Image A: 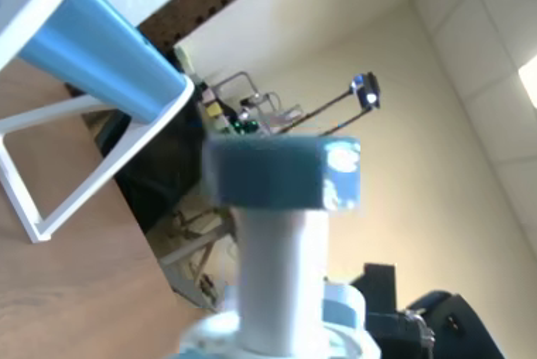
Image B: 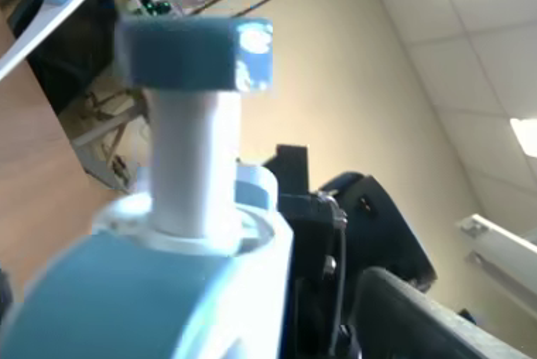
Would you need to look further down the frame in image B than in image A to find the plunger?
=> No.
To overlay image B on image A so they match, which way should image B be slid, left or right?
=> Right.
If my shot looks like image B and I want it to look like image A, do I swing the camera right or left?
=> Left.
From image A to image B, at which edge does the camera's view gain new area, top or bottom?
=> Bottom.
